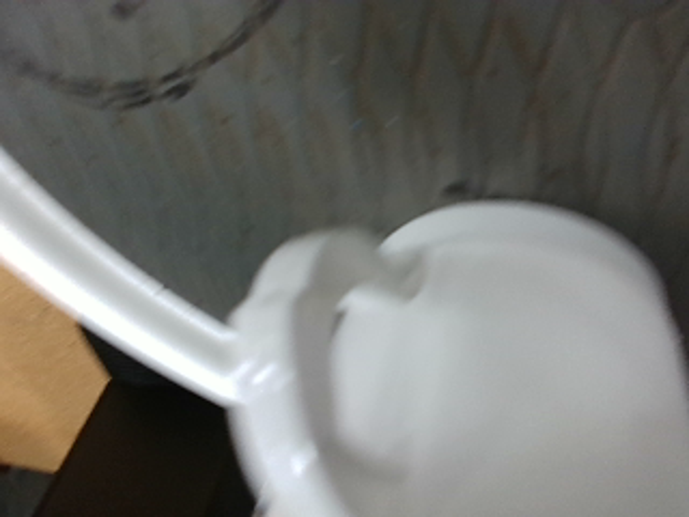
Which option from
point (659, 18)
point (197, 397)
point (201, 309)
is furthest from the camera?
point (197, 397)

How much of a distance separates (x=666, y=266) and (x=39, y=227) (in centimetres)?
13.5

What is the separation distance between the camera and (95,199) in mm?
151

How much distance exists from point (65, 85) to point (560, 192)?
0.10 meters

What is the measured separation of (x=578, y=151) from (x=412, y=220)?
3.5cm

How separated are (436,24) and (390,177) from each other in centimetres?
3.2

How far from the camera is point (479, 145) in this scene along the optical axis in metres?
0.12

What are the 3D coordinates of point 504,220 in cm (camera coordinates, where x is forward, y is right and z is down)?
(12.2, 2.8, -0.7)

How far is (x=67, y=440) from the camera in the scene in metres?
0.72

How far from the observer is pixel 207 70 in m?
0.12

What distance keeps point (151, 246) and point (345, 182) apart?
56 mm

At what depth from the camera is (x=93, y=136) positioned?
0.14 meters

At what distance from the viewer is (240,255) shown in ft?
0.50

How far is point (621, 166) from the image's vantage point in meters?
0.11

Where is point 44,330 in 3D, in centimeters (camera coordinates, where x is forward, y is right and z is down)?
(55.7, -26.2, 6.2)

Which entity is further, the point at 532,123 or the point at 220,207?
the point at 220,207

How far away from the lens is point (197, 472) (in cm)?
46.2

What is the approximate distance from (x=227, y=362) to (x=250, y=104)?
0.08m

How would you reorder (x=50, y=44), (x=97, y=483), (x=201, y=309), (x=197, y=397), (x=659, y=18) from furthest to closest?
(x=197, y=397), (x=97, y=483), (x=201, y=309), (x=50, y=44), (x=659, y=18)

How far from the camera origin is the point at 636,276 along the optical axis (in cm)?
12.0

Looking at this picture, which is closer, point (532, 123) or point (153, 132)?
point (532, 123)

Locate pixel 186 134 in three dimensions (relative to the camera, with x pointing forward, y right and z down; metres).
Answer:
(0.131, -0.034, -0.024)

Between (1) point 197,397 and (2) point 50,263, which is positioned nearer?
(2) point 50,263
